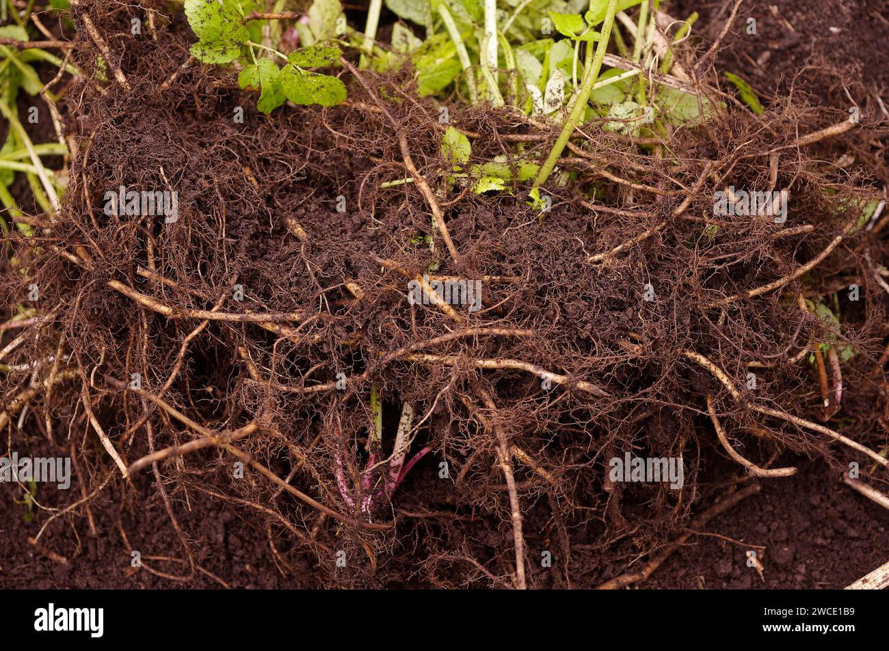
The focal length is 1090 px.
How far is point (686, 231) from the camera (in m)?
0.58
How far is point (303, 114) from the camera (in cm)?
61.9
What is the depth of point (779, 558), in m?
0.60
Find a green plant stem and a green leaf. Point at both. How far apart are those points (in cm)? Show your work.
Green plant stem: at (489, 77), depth ≈ 61.7 cm
Green leaf: at (311, 87), depth ≈ 58.6 cm
Gap in the image plane ≈ 9.8 cm
Depth gap = 61.7 − 58.6 = 3.1 cm
Total distance = √(gap in the image plane² + depth gap²) = √(9.8² + 3.1²) = 10.3 cm
